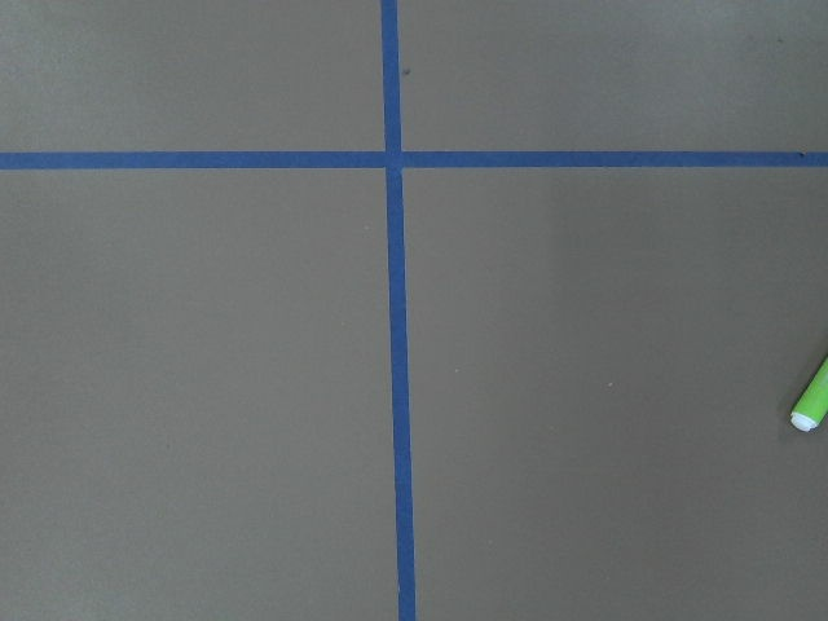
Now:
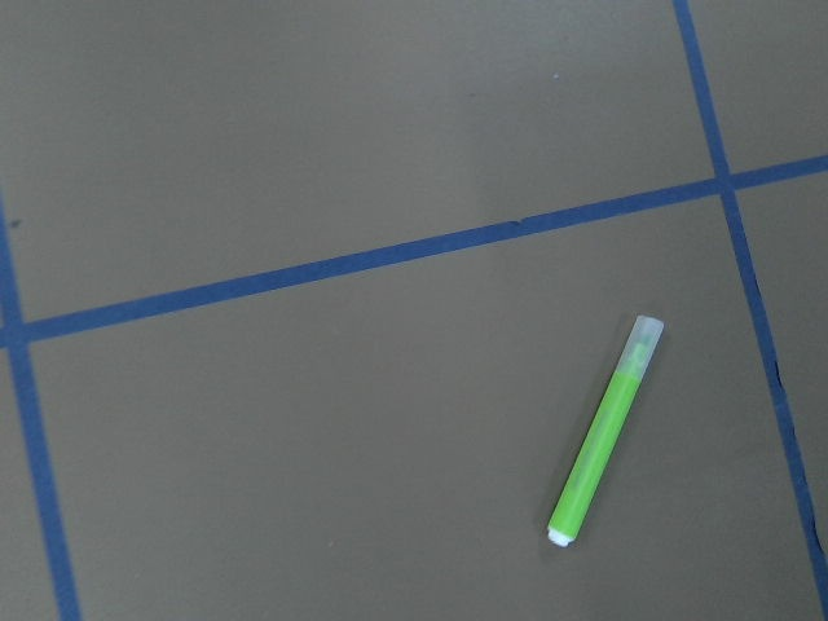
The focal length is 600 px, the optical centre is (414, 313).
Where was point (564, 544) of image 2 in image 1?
[807, 428]
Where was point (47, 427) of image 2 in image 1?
[404, 238]
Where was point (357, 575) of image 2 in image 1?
[625, 416]
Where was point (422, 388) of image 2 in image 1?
[703, 274]
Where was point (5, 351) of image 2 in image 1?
[384, 170]
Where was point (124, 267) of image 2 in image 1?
[485, 123]
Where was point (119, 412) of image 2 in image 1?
[461, 238]
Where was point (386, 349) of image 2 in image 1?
[679, 235]
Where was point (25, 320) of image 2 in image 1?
[403, 148]
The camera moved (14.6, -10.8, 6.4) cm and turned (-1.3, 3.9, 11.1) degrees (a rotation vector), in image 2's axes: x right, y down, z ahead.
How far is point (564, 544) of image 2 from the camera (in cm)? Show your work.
Same point in image 1: (807, 428)
Lens distortion: small
Corrected for the turn = (807, 428) rotated by (1.3, -3.9, -11.1) degrees = (763, 339)
Parallax in y = 339 - 544 = -205 px
Pixels from centre = 339 - 313 = 26 px
Depth = (focal length × move down - pixels from centre × move ahead) / parallax = (600 × (-10.8) - 26 × 6.4) / (-205) = (-6480 - 166.4) / (-205) = -6646.4 / (-205) = 32.4 cm
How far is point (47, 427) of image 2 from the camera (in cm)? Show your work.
Same point in image 1: (404, 238)
Lens distortion: small
Corrected for the turn = (404, 238) rotated by (1.3, -3.9, -11.1) degrees = (347, 231)
Parallax in x = 347 - 47 = 300 px
Pixels from centre = 347 - 414 = -67 px
Depth = (focal length × move right - pixels from centre × move ahead) / parallax = (600 × 14.6 - (-67) × 6.4) / 300 = (8760 - (-428.8)) / 300 = 9188.8 / 300 = 30.6 cm
